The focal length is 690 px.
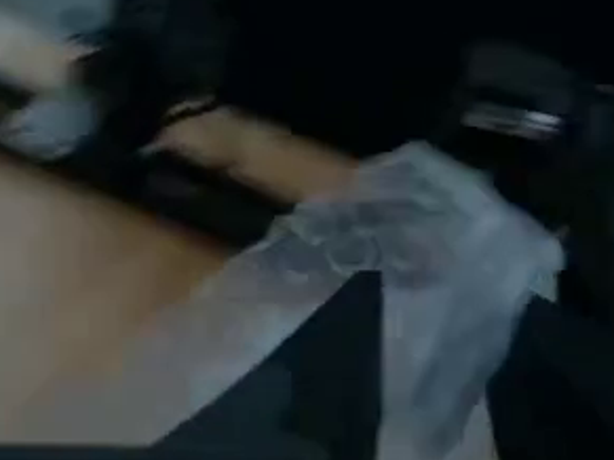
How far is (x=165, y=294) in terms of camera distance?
517mm

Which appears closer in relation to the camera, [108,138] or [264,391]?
[264,391]

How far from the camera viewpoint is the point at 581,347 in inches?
3.02

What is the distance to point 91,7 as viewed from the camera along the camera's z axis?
6.993 ft

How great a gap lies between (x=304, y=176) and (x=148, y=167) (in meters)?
0.153

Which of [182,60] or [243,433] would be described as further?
[182,60]

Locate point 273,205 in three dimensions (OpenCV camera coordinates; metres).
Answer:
(-0.028, -0.022, 0.608)

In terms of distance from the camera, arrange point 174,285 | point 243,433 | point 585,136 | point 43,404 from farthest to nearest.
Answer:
point 174,285
point 43,404
point 585,136
point 243,433

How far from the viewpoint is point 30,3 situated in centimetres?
202.7

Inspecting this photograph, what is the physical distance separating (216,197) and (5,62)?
225mm

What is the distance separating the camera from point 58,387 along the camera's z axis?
43.8 centimetres

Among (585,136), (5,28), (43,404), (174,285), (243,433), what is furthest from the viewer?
(5,28)

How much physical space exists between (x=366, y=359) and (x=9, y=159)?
53.6cm

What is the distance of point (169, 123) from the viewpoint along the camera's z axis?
620 millimetres

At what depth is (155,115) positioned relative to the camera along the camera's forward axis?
57.0cm

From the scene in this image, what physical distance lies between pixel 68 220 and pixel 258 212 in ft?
0.496

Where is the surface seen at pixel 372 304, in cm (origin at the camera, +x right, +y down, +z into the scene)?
(0.9, 1.0, 9.2)

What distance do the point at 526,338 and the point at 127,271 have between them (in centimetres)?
46.6

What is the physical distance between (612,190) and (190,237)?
1.294ft

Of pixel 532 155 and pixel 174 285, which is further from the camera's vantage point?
pixel 174 285

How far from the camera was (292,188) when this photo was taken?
63.9cm

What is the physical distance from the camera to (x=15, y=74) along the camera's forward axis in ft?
1.990

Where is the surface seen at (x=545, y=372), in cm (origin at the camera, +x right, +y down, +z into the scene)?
(2.7, 1.6, 7.5)
